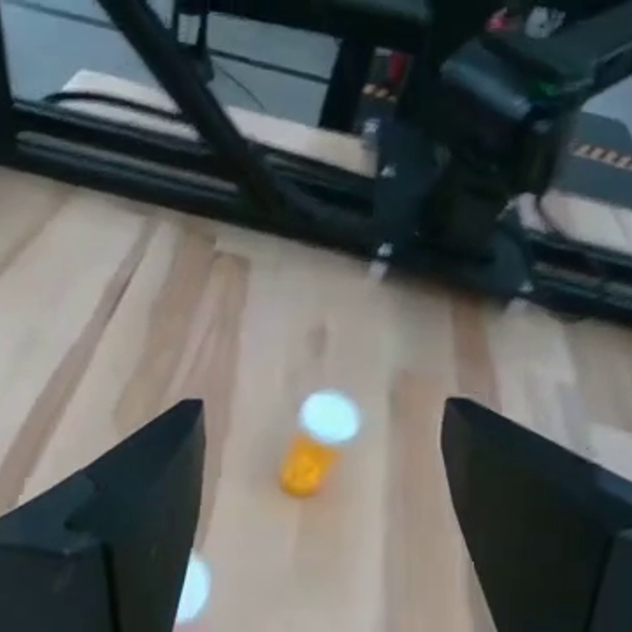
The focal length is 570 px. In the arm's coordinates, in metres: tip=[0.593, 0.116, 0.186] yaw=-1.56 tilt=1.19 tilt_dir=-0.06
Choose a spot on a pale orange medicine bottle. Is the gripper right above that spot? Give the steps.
Pale orange medicine bottle: at (329, 411)
Spot straight below the gripper: below the picture
Gap right in the picture ≈ 0.044 m
Gap up in the picture ≈ 0.094 m
Picture right, in the arm's axes = (cos(yaw), sin(yaw)) = (cos(-1.56), sin(-1.56)) = (0.011, -1.000)
Picture up, in the arm's axes = (-sin(yaw), cos(yaw)) = (1.000, 0.011)
Move = gap right × picture right + gap up × picture up = 0.044 × (0.011, -1.000) + 0.094 × (1.000, 0.011) = (0.094, -0.043) m
Goal = tip + move = (0.593, 0.116) + (0.094, -0.043) = (0.687, 0.073) m
Length of the move = √(0.094² + (-0.043)²) = 0.103 m
Lined up (within 0.02 m)? 0.103 ≥ 0.02, so no
